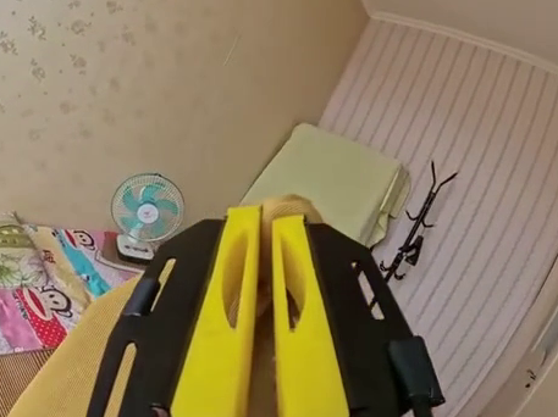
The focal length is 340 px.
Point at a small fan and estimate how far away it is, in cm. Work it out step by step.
Position in the image: (147, 209)
Edge pixels: (112, 218), (181, 218)
Apparent size = 181 - 112 = 69 px
Physical size ~ 34.5 cm
Distance = focal length * physical size / apparent size = 340 * 34.5 / 69 = 170.0 cm
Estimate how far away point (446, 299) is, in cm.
230.4
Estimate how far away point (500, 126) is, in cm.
217.3
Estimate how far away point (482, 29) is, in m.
2.114
